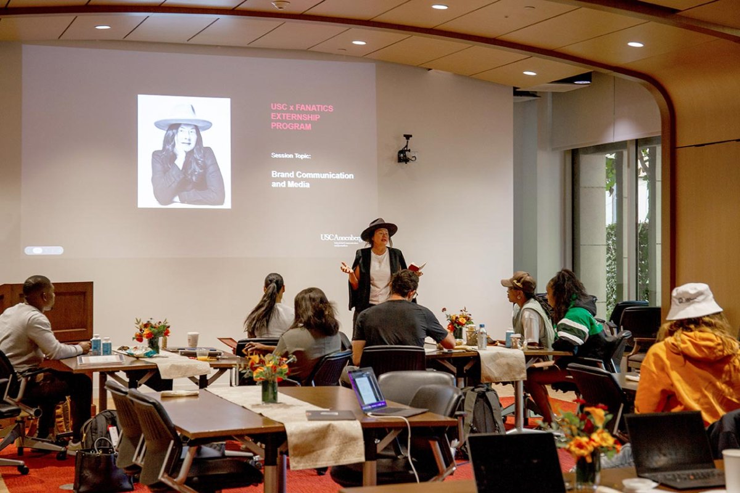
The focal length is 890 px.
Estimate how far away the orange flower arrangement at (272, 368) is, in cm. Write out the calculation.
Edges: (247, 362), (295, 361)
True size: about 23.5 cm
Apparent size = sqrt((295 - 247)^2 + (362 - 361)^2) = 48 px
Depth = focal length * true size / apparent size = 890 * 23.5 / 48 = 435.7 cm
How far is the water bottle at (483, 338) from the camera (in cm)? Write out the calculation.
Edges: (482, 323), (482, 349)
True size: about 20.8 cm
Apparent size = 349 - 323 = 26 px
Depth = focal length * true size / apparent size = 890 * 20.8 / 26 = 712.0 cm
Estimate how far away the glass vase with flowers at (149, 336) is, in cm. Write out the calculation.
Edges: (133, 335), (169, 335)
True size: about 26.8 cm
Apparent size = 169 - 133 = 36 px
Depth = focal length * true size / apparent size = 890 * 26.8 / 36 = 662.6 cm
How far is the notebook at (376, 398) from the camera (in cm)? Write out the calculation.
Edges: (348, 371), (409, 417)
True size: about 35.8 cm
Apparent size = sqrt((409 - 348)^2 + (417 - 371)^2) = 76 px
Depth = focal length * true size / apparent size = 890 * 35.8 / 76 = 419.2 cm
